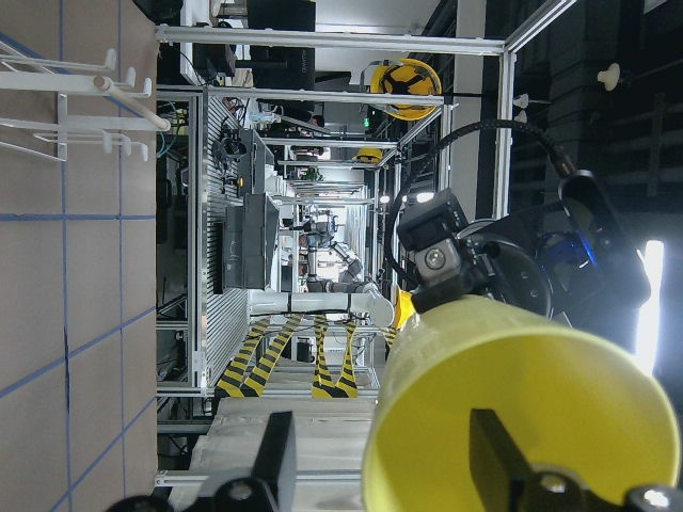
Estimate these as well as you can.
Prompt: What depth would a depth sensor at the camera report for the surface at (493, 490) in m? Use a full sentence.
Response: The distance from the camera to the surface at (493, 490) is 0.129 m.

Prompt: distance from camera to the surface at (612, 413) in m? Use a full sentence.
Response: In camera coordinates, the surface at (612, 413) has a depth of 0.147 m.

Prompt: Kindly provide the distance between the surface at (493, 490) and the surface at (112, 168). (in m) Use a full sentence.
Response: The segment joining the surface at (493, 490) and the surface at (112, 168) has a length of 1.066 m.

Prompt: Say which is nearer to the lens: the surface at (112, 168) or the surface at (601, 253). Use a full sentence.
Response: Between the surface at (601, 253) and the surface at (112, 168), the nearer to the camera turns out to be the surface at (601, 253).

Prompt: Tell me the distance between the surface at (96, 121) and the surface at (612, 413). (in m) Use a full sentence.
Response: The Euclidean distance from the surface at (96, 121) to the surface at (612, 413) measures 0.864 m.

